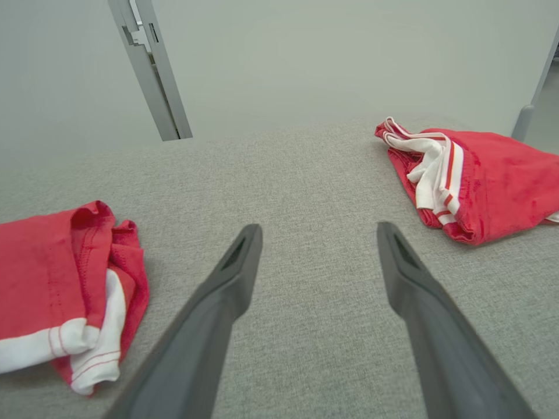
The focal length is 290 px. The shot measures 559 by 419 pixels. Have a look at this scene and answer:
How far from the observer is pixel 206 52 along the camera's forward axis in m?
0.642

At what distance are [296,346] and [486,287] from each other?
135 millimetres

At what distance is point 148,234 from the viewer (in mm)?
258

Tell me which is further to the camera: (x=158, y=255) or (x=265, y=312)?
(x=158, y=255)

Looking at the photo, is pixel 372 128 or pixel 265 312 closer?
pixel 265 312

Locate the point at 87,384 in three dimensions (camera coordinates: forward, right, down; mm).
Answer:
(157, -100, 92)

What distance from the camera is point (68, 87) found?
66.7cm

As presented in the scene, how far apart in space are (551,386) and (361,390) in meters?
0.105

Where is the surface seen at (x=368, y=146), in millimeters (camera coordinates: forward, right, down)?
(349, 110, -77)

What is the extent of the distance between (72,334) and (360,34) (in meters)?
0.722

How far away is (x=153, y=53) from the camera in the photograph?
63.9cm

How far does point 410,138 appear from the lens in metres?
0.282

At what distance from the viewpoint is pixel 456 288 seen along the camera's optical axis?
7.29 inches

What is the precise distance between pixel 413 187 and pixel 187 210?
0.692ft

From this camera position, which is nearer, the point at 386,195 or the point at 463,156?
the point at 463,156

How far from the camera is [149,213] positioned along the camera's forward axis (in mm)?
281

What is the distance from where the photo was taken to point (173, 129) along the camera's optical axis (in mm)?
742
